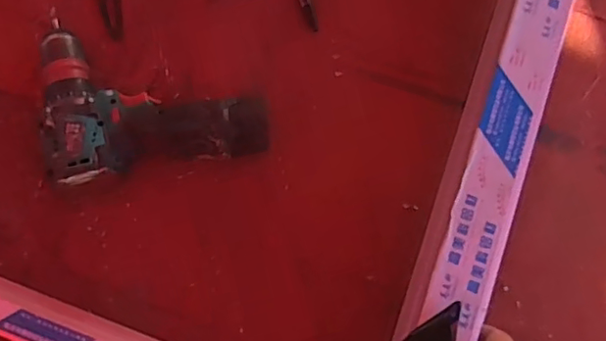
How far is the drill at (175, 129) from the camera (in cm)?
53.7
